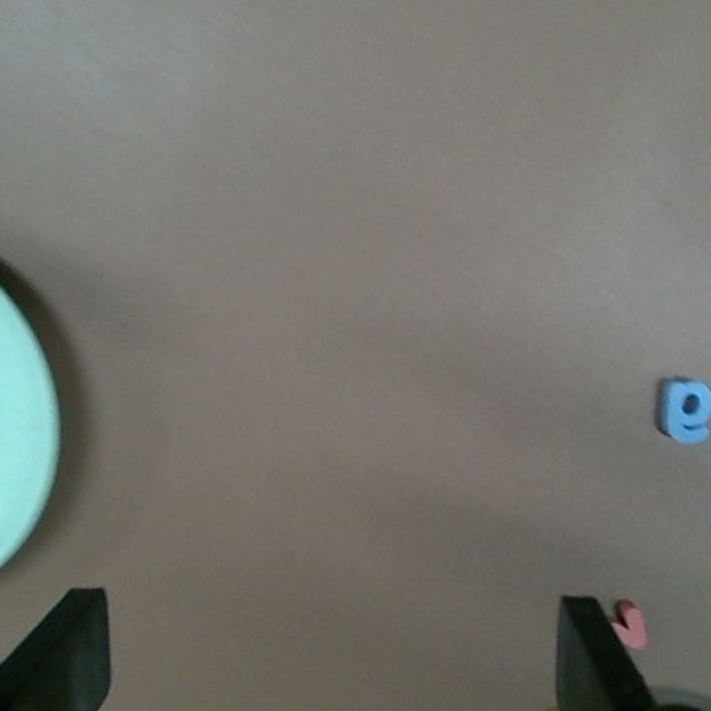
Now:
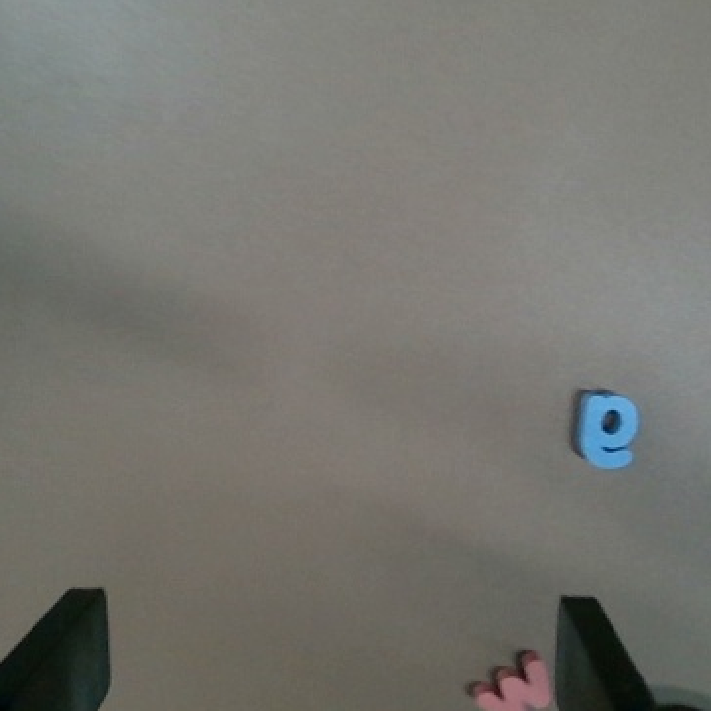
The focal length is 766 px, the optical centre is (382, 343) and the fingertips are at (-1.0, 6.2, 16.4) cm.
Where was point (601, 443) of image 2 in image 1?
[682, 422]
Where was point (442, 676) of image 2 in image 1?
[544, 631]
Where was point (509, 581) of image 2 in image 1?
[606, 543]
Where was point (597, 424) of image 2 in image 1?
[679, 406]
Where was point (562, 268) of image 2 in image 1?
[644, 277]
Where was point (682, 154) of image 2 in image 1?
out of view
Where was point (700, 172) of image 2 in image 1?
out of view
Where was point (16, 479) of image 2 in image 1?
[194, 476]
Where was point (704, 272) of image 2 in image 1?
out of view
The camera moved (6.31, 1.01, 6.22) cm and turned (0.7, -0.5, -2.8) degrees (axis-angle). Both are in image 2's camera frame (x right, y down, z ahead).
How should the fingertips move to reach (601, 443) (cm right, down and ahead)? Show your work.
Match in image 1: (682, 422)
Lens distortion: small
Corrected for the turn = (682, 422) rotated by (-0.7, 0.5, 2.8) degrees = (686, 447)
Shift in x = 686 - 601 = 85 px
Pixels from centre = 686 - 382 = 304 px
Depth = (focal length * move right - pixels from centre * move ahead) / shift = (766 * 6.31 - 304 * 6.22) / 85 = (4833.46 - 1890.88) / 85 = 2942.58 / 85 = 34.6 cm
Right of the camera = (x - centre x) * depth / focal length = (601 - 382) * 34.6 / 766 = 9.9 cm
Down from the camera = (y - centre y) * depth / focal length = (443 - 343) * 34.6 / 766 = 4.5 cm
Offset = (right, down, depth) - fingertips = (9.9, 4.5, 34.6) - (-1.0, 6.2, 16.4) = (10.9, -1.7, 18.2) cm
Between the fingers? no
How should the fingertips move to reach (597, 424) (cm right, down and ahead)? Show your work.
Match in image 1: (679, 406)
Lens distortion: small
Corrected for the turn = (679, 406) rotated by (-0.7, 0.5, 2.8) degrees = (683, 430)
Shift in x = 683 - 597 = 86 px
Pixels from centre = 683 - 382 = 301 px
Depth = (focal length * move right - pixels from centre * move ahead) / shift = (766 * 6.31 - 301 * 6.22) / 86 = (4833.46 - 1872.22) / 86 = 2961.24 / 86 = 34.4 cm
Right of the camera = (x - centre x) * depth / focal length = (597 - 382) * 34.4 / 766 = 9.7 cm
Down from the camera = (y - centre y) * depth / focal length = (424 - 343) * 34.4 / 766 = 3.6 cm
Offset = (right, down, depth) - fingertips = (9.7, 3.6, 34.4) - (-1.0, 6.2, 16.4) = (10.7, -2.6, 18.0) cm
Between the fingers? no
